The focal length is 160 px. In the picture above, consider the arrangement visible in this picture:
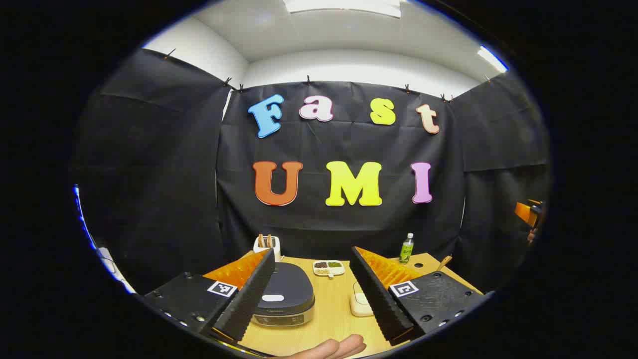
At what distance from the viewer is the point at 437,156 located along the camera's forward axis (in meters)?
0.851

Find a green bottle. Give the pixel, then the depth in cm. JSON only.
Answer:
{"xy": [407, 248], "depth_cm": 65.3}

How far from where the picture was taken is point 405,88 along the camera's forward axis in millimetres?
918

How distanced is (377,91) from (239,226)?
1407 millimetres

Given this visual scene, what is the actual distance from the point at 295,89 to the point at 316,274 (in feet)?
4.244

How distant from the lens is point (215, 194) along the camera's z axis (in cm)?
86.6

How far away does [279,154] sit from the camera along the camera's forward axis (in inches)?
36.77

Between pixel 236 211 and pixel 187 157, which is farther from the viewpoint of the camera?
pixel 236 211

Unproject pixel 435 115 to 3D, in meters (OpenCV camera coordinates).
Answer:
(0.906, -0.577, 0.874)

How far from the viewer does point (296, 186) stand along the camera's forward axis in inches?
36.22

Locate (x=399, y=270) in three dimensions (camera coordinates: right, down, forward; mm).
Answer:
(57, 72, 84)

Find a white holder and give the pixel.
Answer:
[267,246]

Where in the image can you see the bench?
(334,319)

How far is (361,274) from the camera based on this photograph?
103 mm

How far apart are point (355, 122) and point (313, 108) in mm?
293

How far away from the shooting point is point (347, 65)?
1045 millimetres

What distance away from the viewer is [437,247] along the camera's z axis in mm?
849

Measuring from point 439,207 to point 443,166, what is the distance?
12.85 inches

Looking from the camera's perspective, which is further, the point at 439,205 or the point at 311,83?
the point at 311,83

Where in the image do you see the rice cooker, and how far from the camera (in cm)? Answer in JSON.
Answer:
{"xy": [284, 294], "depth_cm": 27.5}

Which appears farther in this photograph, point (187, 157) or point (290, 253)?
point (290, 253)

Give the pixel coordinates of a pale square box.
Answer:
(360, 304)
